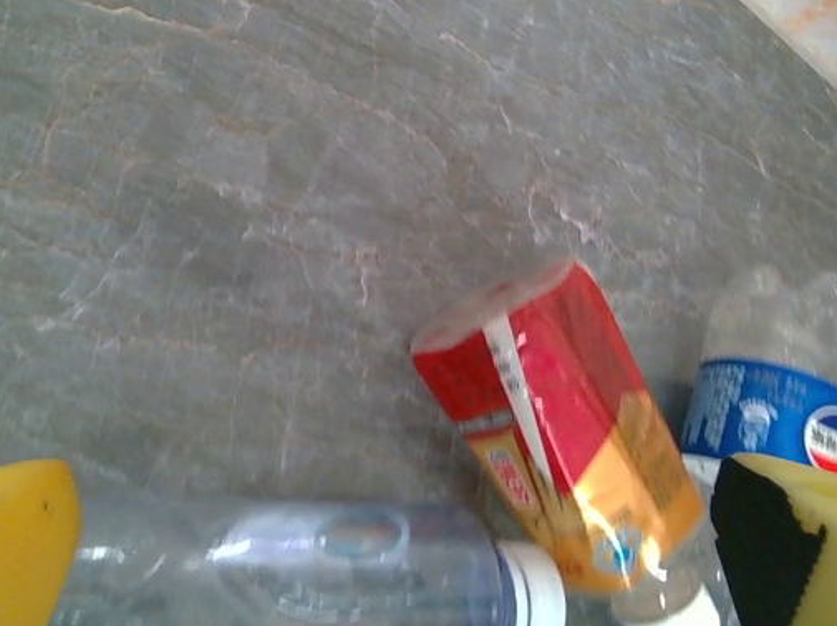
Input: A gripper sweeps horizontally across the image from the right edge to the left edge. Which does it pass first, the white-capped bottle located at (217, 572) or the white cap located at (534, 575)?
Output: the white cap
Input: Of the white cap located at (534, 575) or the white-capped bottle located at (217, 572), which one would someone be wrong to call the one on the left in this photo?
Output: the white cap
